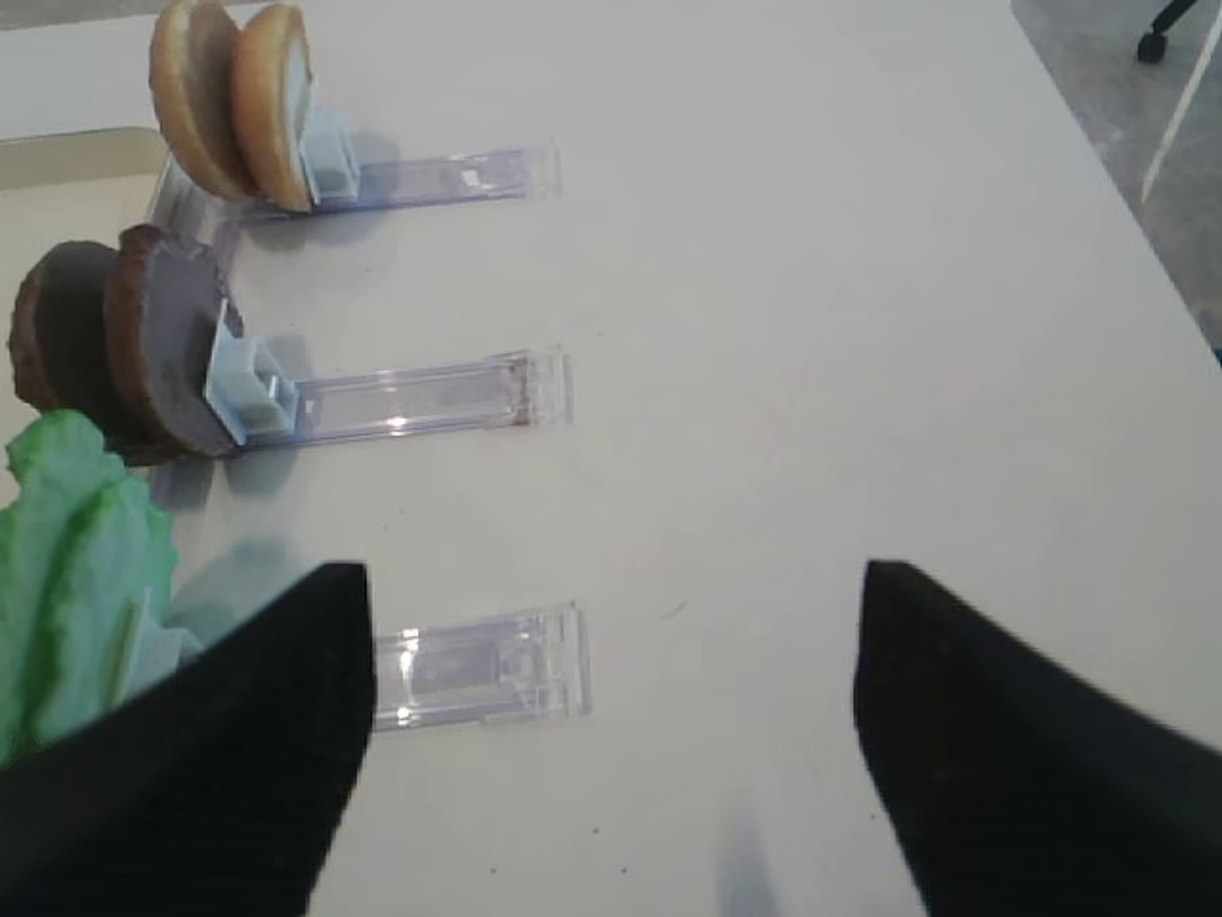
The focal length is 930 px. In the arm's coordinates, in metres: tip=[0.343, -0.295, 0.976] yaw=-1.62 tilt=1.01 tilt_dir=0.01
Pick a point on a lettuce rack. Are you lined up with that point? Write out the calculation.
Lettuce rack: pixel (480, 669)
Going straight down, the gripper lands at: (670, 891)
Offset right in the image ≈ -0.060 m
Offset up in the image ≈ 0.066 m
Image right, in the arm's axes = (cos(yaw), sin(yaw)) = (cos(-1.62), sin(-1.62)) = (-0.049, -0.999)
Image up, in the arm's axes = (-sin(yaw), cos(yaw)) = (0.999, -0.049)
Move = offset right · image right + offset up · image up = -0.060 · (-0.049, -0.999) + 0.066 · (0.999, -0.049) = (0.069, 0.057) m
New position = tip + move = (0.343, -0.295) + (0.069, 0.057) = (0.412, -0.238) m
Distance to move = √(0.069² + 0.057²) = 0.089 m
Lined up (within 0.02 m)? 0.089 ≥ 0.02, so no
